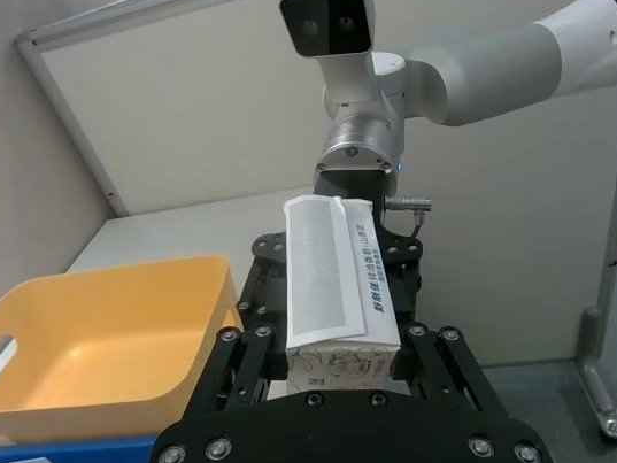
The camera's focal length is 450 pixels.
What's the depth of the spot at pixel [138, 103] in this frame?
Around 86.6 cm.
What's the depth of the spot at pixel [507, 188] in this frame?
Around 94.4 cm.
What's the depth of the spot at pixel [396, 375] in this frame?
Around 14.8 cm.
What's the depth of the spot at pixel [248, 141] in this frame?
Around 90.4 cm.
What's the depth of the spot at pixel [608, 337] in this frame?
Around 137.9 cm.
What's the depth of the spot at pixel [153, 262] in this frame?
Around 57.0 cm.
